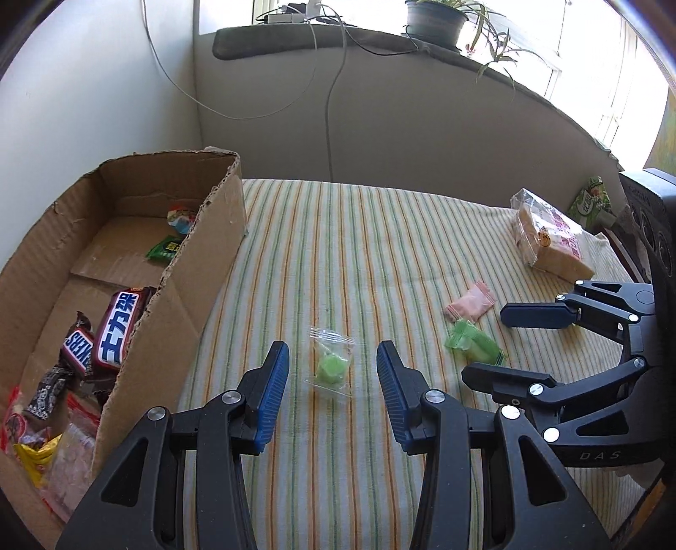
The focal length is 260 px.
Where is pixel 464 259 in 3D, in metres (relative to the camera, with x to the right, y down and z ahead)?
(0.109, -0.018, 0.197)

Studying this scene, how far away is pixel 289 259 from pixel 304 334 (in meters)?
0.057

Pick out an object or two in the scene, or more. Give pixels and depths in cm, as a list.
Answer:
- round green candy [331, 367]: 12.2 cm
- small green packet [165, 250]: 15.3 cm
- open cardboard box [203, 270]: 11.8 cm

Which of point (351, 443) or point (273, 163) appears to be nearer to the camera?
point (351, 443)

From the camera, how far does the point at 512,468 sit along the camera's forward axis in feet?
0.135

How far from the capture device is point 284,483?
0.300ft

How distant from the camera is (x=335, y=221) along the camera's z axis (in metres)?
0.206

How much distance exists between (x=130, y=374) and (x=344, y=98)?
1.809 feet

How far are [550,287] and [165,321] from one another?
30.1cm

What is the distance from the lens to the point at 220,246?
0.138 m

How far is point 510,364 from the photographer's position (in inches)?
5.58

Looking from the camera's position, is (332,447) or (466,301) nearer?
(332,447)

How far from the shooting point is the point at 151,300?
0.248ft

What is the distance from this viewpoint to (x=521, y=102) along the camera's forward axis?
39.3cm

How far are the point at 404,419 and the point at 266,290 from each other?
0.115 meters

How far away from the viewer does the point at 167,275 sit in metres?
0.084

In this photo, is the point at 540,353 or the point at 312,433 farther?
the point at 540,353

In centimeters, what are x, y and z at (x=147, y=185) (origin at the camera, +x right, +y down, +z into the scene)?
(-15.8, -8.1, 16.8)
